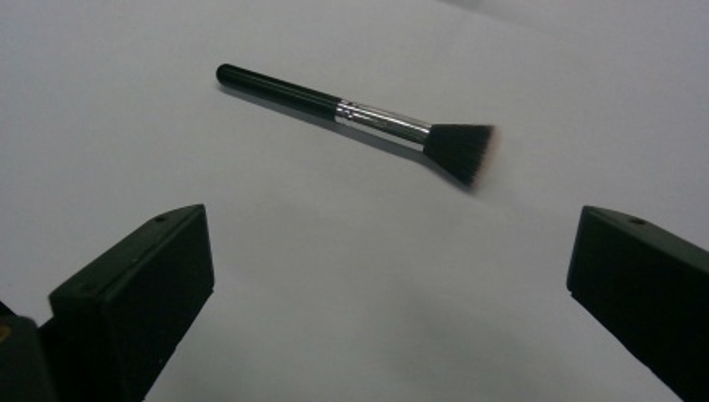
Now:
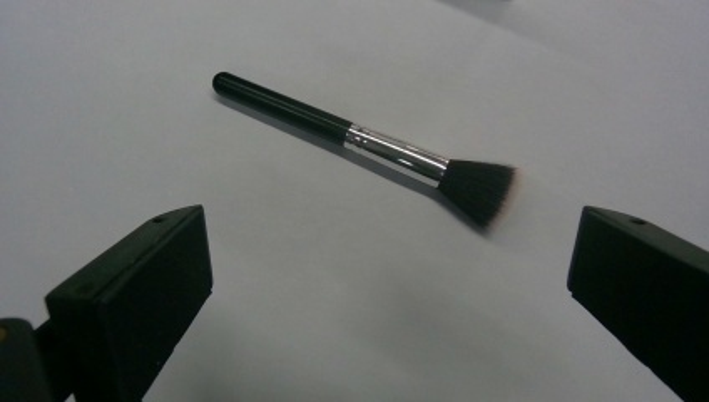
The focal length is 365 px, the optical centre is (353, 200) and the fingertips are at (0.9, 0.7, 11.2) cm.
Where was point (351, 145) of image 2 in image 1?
[342, 119]
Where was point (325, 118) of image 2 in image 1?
[318, 96]
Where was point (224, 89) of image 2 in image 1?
[228, 79]
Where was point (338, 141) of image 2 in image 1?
[331, 117]
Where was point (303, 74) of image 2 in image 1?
[299, 63]
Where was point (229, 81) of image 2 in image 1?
[233, 71]
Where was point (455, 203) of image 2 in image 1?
[440, 164]
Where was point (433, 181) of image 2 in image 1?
[418, 145]
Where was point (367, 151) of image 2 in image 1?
[357, 123]
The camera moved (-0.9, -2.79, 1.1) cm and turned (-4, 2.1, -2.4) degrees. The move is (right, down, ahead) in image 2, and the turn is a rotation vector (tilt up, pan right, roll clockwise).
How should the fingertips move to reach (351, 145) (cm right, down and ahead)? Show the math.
In image 1: (342, 119)
Lens distortion: small
With the camera's turn undone = (342, 119) rotated by (4, -2.1, 2.4) degrees = (332, 91)
Parallax in y = 91 - 145 = -54 px
Pixels from centre = 91 - 200 = -109 px
Depth = (focal length × move down - pixels from centre × move ahead) / parallax = (365 × (-2.79) - (-109) × 1.1) / (-54) = (-1018.35 - (-119.9)) / (-54) = -898.45 / (-54) = 16.6 cm
Right of the camera = (x - centre x) × depth / focal length = (351 - 353) × 16.6 / 365 = -0.1 cm
Down from the camera = (y - centre y) × depth / focal length = (145 - 200) × 16.6 / 365 = -2.5 cm
Offset = (right, down, depth) - fingertips = (-0.1, -2.5, 16.6) - (0.9, 0.7, 11.2) = (-1.0, -3.2, 5.4) cm
Between the fingers? no
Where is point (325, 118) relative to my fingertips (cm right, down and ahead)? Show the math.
In image 1: (318, 96)
Lens distortion: small
With the camera's turn undone = (318, 96) rotated by (4, -2.1, 2.4) degrees = (309, 66)
Parallax in y = 66 - 118 = -52 px
Pixels from centre = 66 - 200 = -134 px
Depth = (focal length × move down - pixels from centre × move ahead) / parallax = (365 × (-2.79) - (-134) × 1.1) / (-52) = (-1018.35 - (-147.4)) / (-52) = -870.95 / (-52) = 16.7 cm
Right of the camera = (x - centre x) × depth / focal length = (325 - 353) × 16.7 / 365 = -1.3 cm
Down from the camera = (y - centre y) × depth / focal length = (118 - 200) × 16.7 / 365 = -3.8 cm
Offset = (right, down, depth) - fingertips = (-1.3, -3.8, 16.7) - (0.9, 0.7, 11.2) = (-2.2, -4.5, 5.5) cm
Between the fingers? no
